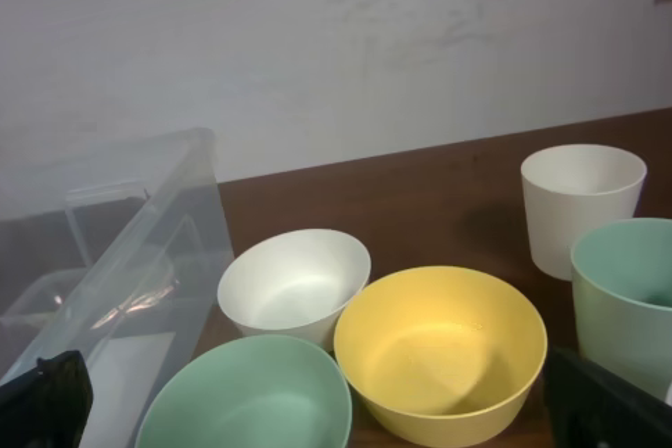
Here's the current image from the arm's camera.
One statement says the yellow bowl at (439, 337) is right of the image centre; another says it is left. Which should be accepted, the second or the first?
[a] the second
[b] the first
=> b
Drag the yellow bowl at (439, 337) horizontally toward the nearest side edge of the frame. Which of its sides is at the front, left or right?
[a] right
[b] left
=> a
